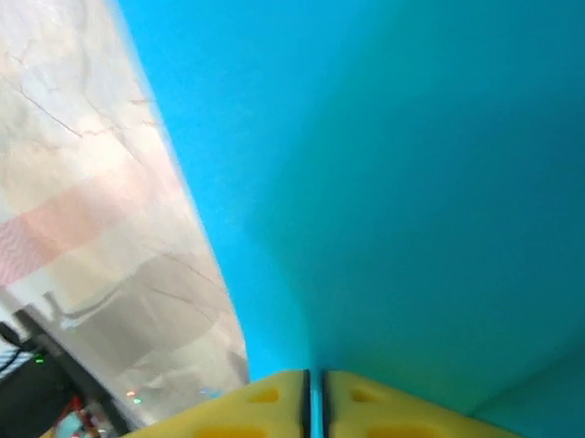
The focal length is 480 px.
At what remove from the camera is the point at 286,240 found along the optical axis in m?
0.08

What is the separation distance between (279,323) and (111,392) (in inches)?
12.00

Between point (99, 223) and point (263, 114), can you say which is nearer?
point (263, 114)

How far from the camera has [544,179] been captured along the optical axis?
4.5cm

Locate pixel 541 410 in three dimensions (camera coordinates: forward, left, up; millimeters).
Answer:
(60, -32, -24)

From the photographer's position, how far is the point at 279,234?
3.13 inches

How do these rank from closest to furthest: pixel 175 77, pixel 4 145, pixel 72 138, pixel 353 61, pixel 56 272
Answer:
1. pixel 353 61
2. pixel 175 77
3. pixel 72 138
4. pixel 4 145
5. pixel 56 272

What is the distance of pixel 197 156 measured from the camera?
0.08 meters

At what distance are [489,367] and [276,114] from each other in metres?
0.04

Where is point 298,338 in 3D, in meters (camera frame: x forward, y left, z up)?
(0.094, -0.001, -0.023)

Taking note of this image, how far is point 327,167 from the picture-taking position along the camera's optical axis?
0.06 metres

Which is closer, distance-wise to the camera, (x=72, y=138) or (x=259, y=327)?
(x=259, y=327)

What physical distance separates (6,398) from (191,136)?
0.42 metres

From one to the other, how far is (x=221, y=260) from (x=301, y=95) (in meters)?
0.05

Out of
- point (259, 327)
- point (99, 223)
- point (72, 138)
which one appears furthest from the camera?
point (99, 223)

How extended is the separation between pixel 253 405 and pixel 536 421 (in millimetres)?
40

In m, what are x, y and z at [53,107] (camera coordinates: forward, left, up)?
(0.125, 0.062, 0.029)

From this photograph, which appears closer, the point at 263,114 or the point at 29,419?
the point at 263,114

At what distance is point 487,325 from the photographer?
0.06m

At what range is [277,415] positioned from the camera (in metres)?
0.07

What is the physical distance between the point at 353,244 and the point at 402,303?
11mm

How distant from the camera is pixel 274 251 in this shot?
8.3 centimetres

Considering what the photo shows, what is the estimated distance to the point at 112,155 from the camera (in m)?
0.11
